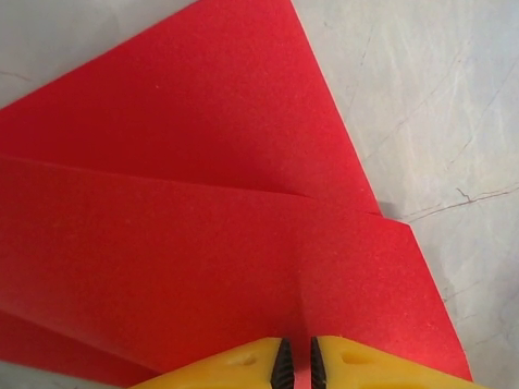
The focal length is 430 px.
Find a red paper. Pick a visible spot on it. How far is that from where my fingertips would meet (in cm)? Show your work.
Where the fingertips would meet: pixel (297, 357), depth ≈ 9.3 cm
Red paper: pixel (165, 209), depth ≈ 6.9 cm
Ahead = object depth − fingertip depth = 6.9 − 9.3 = -2.4 cm
Right of the fingertips ≈ -2.2 cm
Down from the fingertips ≈ -3.3 cm
Distance = √(ahead² + right² + down²) = √((-2.4)² + (-2.2)² + (-3.3)²) = 4.6 cm
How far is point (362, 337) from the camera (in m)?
0.10
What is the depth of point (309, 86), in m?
0.08
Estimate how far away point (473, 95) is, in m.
0.11
